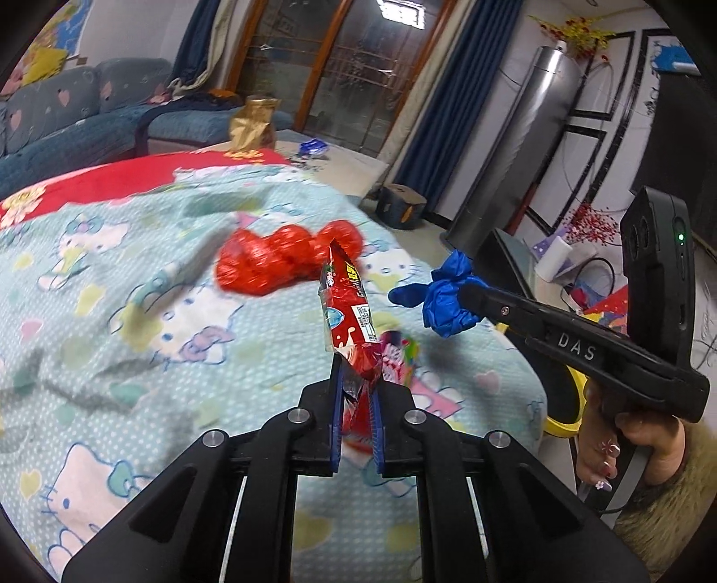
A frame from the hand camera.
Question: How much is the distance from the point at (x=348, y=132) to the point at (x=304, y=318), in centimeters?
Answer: 236.7 cm

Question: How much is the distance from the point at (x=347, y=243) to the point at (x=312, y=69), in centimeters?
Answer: 237.9 cm

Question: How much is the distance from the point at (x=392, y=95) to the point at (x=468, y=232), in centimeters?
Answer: 132.0 cm

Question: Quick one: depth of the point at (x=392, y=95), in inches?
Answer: 72.8 in

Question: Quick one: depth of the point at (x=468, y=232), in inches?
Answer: 70.3 in

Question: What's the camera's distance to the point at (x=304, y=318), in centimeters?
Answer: 22.9 cm

